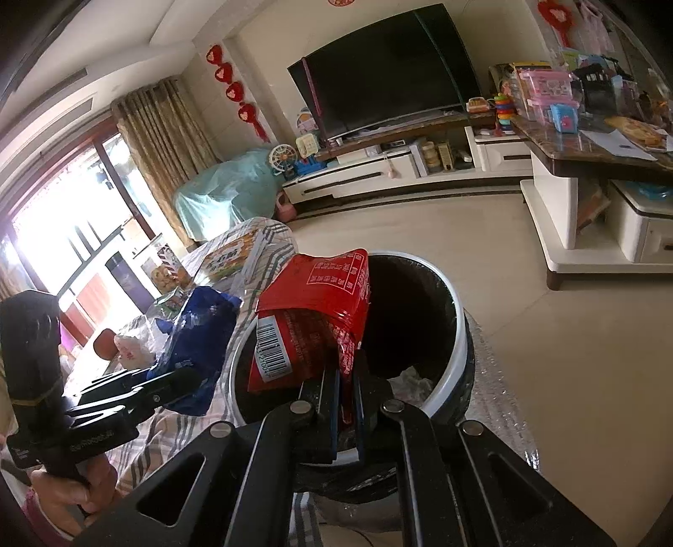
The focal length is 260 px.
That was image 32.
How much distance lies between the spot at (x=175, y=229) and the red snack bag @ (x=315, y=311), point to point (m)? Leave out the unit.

2.67

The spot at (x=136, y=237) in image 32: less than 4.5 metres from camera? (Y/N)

Y

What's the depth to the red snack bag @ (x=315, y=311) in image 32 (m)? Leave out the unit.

0.11

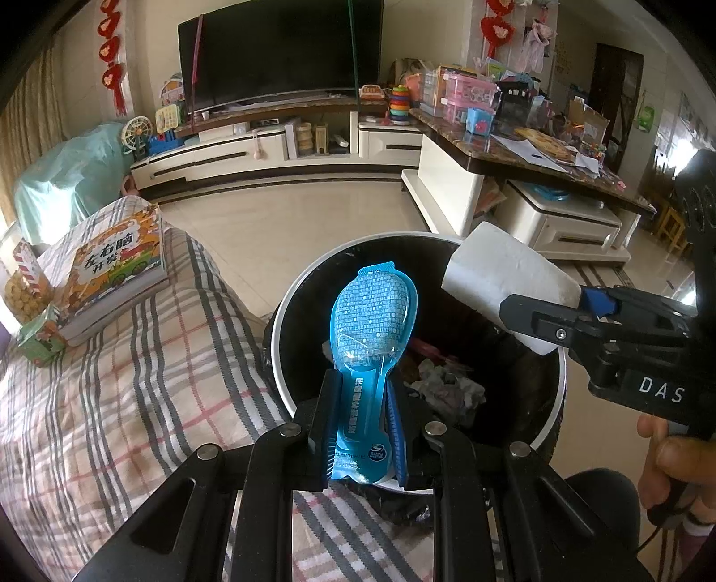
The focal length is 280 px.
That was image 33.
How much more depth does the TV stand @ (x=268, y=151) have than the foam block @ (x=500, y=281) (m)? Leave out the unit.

1.16

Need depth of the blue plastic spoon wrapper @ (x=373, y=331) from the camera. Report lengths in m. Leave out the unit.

0.12

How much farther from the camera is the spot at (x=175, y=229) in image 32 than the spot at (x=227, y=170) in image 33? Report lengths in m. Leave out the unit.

0.81

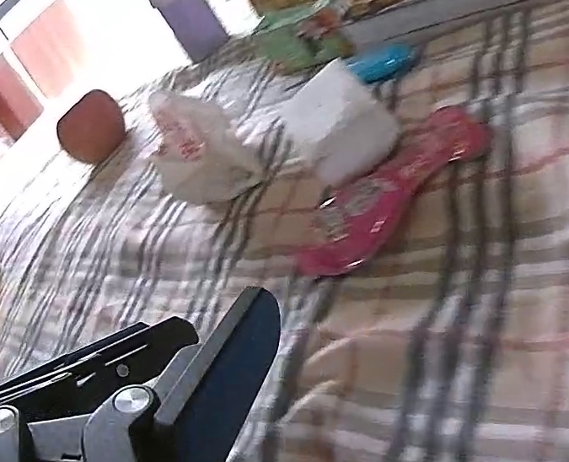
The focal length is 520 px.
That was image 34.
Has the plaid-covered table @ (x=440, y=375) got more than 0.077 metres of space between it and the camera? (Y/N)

Y

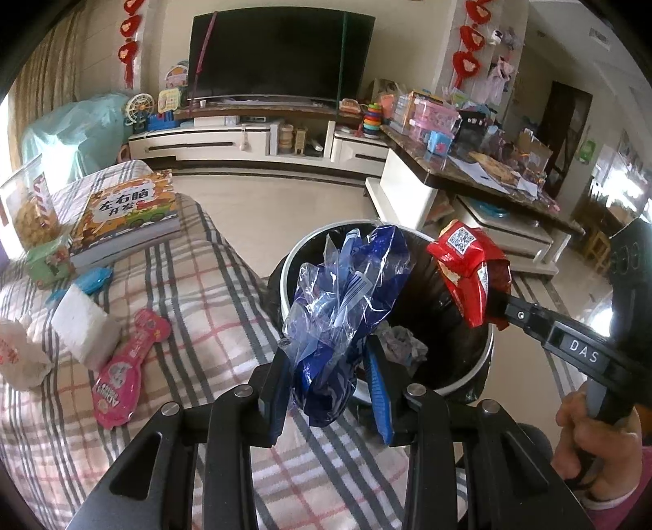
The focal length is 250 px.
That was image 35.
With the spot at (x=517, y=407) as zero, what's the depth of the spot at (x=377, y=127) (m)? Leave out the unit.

0.66

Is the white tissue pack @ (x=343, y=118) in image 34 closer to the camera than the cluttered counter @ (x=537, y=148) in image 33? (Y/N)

Y

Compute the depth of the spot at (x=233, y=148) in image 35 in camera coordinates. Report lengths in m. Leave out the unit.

1.35

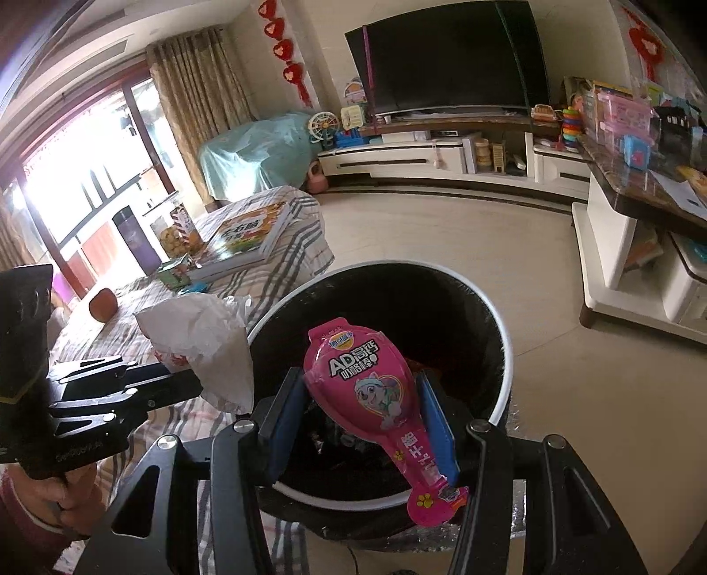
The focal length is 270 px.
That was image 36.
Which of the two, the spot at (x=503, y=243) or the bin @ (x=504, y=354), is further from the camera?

spot at (x=503, y=243)

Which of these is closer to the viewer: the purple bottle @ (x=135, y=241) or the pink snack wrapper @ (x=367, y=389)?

pink snack wrapper

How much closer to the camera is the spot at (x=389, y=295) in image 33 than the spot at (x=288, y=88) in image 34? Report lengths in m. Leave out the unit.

0.28

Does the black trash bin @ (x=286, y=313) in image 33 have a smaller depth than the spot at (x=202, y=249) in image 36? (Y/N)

Y

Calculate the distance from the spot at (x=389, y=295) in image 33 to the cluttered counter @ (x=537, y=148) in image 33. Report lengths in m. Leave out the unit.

1.04

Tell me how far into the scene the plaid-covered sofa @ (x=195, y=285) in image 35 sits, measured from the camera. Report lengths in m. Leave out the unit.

0.20

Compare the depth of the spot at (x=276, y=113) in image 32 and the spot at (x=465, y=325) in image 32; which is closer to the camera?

spot at (x=465, y=325) in image 32

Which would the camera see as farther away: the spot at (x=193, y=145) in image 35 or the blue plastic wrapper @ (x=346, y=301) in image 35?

spot at (x=193, y=145) in image 35

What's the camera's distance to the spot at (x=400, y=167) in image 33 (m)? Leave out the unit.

1.40

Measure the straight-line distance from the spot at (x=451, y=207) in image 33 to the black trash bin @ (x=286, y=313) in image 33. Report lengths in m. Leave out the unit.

0.90

